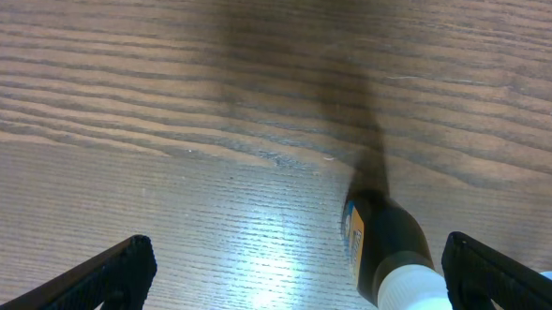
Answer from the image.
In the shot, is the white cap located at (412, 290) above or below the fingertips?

Below

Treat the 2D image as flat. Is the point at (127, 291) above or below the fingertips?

Below

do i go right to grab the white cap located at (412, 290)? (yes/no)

Yes

